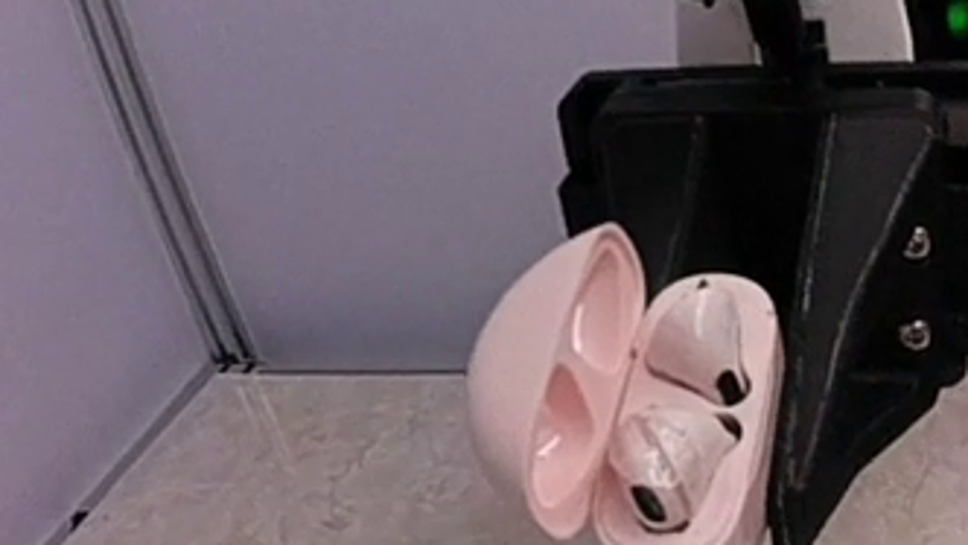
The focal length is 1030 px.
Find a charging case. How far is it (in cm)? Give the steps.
Pixel: (558, 362)
Endpoints: (477, 347), (769, 466)
Size in pixels = √((769 − 477)² + (466 − 347)²) = 315 px
Actual size ≈ 4.4 cm
Distance = focal length × actual size ÷ size in pixels = 1030 × 4.4 ÷ 315 = 14.4 cm
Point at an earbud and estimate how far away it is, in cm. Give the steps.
Pixel: (692, 348)
Endpoints: (688, 387), (730, 297)
Size in pixels = √((730 − 688)² + (387 − 297)²) = 99 px
Actual size ≈ 1.5 cm
Distance = focal length × actual size ÷ size in pixels = 1030 × 1.5 ÷ 99 = 15.6 cm
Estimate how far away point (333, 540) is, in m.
0.650
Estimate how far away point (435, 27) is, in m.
0.760
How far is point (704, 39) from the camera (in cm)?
22.3
